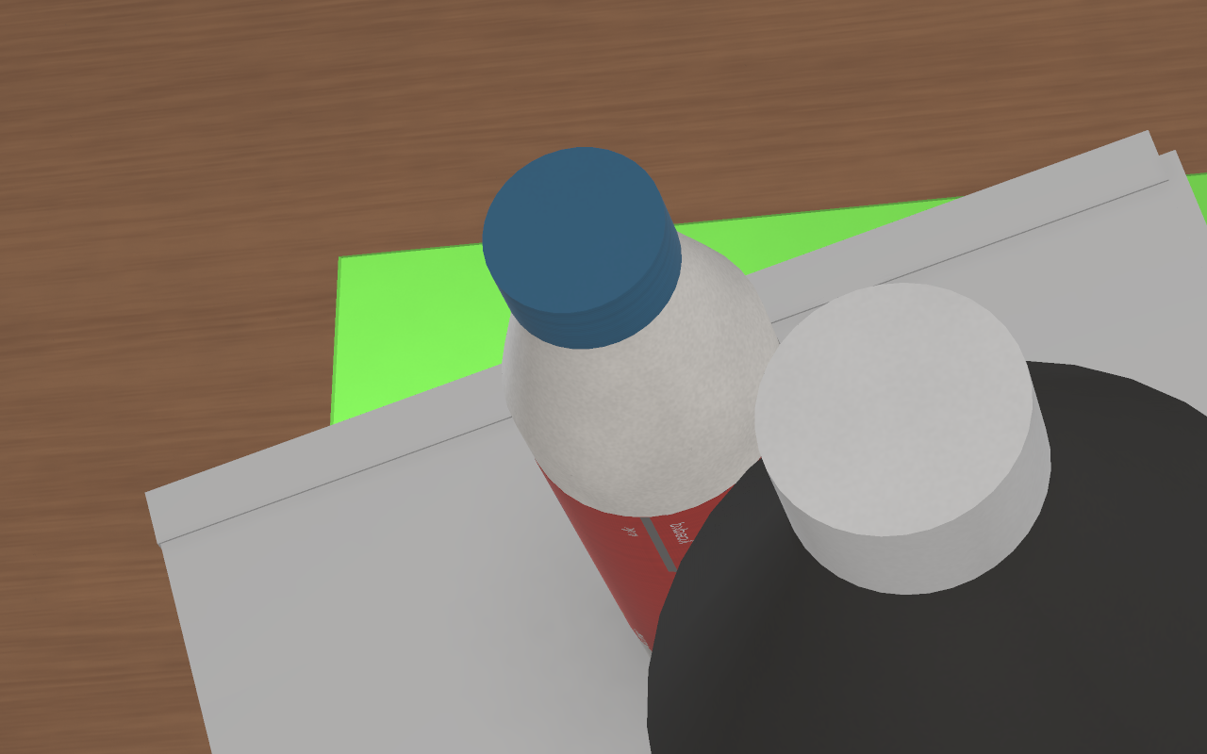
Prompt: Is the separation between point (486, 292) and the camera under 200 centimetres?
Response: Yes.

Prompt: The bottle at (624, 363) vs point (685, 76): is the first one farther from the camera?
Response: No.

Prompt: Which is at a greater distance from the camera, point (870, 140) or point (1030, 232)?
Response: point (870, 140)

Prompt: I'd like the distance from the camera to point (755, 474). Measure in centimeters.
Response: 48.6

Prompt: Distance of the bottle at (624, 363) relative to point (123, 413)? Measure in centimeters.
Response: 185.7

